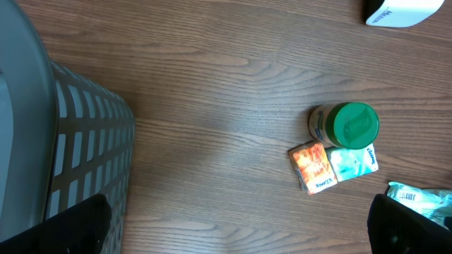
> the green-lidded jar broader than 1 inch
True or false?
true
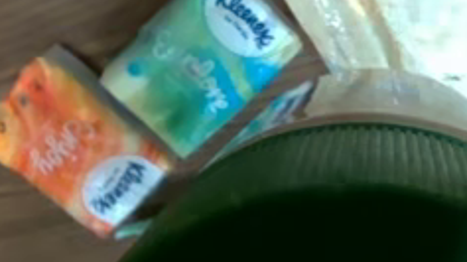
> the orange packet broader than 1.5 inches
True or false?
true
